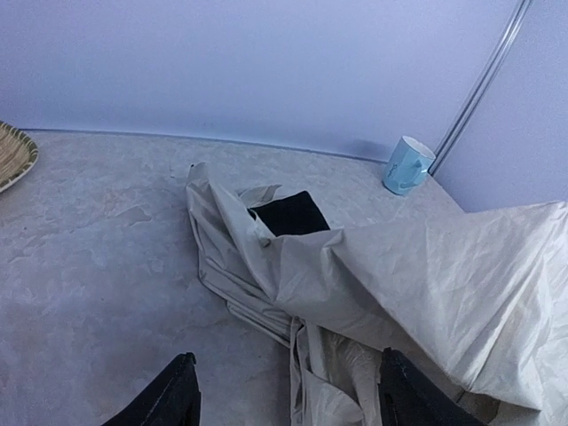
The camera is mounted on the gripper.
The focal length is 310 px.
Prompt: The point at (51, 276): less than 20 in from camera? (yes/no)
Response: yes

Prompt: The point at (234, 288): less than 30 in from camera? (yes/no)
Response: yes

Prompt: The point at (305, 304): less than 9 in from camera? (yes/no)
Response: yes

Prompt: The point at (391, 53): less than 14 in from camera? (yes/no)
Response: no

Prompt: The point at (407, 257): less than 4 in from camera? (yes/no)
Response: no

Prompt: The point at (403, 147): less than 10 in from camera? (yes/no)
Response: no

